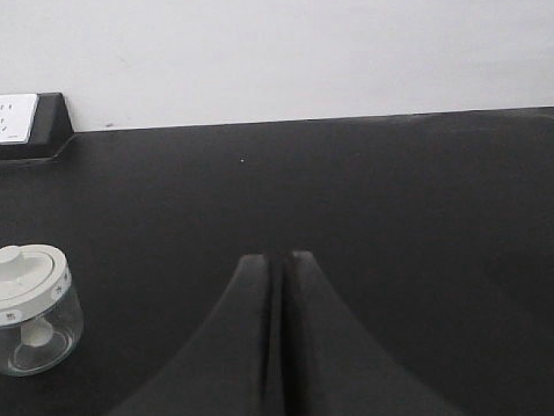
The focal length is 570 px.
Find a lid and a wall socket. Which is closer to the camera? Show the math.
Lid: at (19, 282), depth ≈ 44.7 cm
Wall socket: at (4, 118), depth ≈ 85.5 cm
Comparison: 44.7 < 85.5
Answer: lid
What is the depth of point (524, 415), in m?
0.41
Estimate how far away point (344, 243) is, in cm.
60.2
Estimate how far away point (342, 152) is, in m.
0.79
